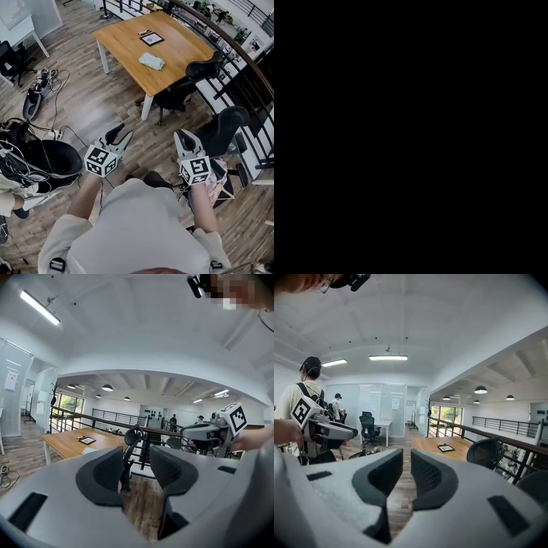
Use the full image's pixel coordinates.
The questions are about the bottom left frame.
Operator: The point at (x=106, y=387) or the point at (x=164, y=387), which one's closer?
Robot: point at (x=106, y=387)
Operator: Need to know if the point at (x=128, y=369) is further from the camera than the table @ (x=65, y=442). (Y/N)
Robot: Y
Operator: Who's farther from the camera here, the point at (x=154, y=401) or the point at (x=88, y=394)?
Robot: point at (x=154, y=401)
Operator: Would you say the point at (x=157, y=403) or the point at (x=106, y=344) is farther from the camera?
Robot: point at (x=157, y=403)
